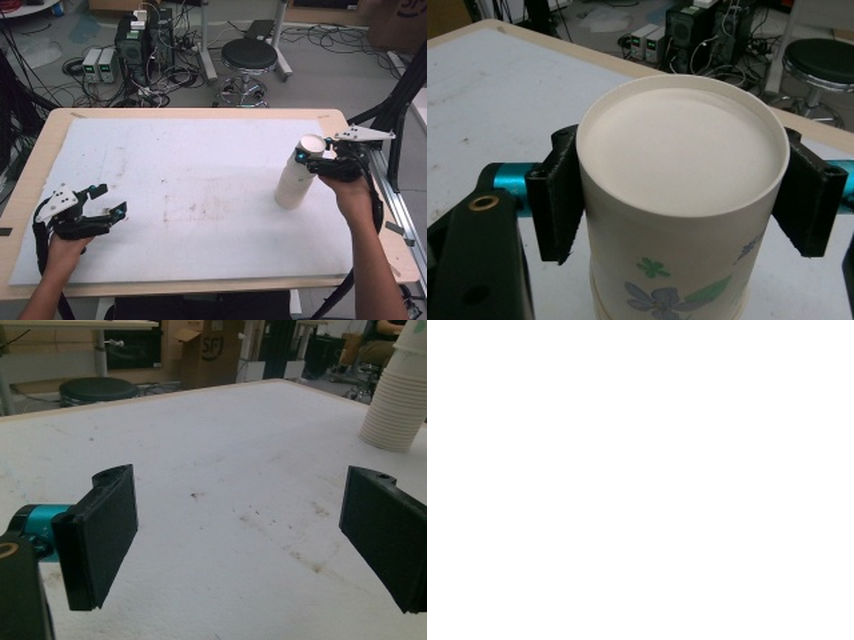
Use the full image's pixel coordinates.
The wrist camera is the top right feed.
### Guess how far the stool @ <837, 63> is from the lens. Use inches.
About 36.7 inches from the camera.

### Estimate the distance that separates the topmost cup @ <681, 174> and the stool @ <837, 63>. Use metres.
1.112 metres or so.

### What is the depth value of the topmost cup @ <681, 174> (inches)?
Roughly 3.2 inches from the viewpoint.

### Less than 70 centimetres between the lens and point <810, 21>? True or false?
False.

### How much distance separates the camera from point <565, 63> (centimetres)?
It's 52.8 centimetres away.

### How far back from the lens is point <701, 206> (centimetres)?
Estimated at 7.4 centimetres.

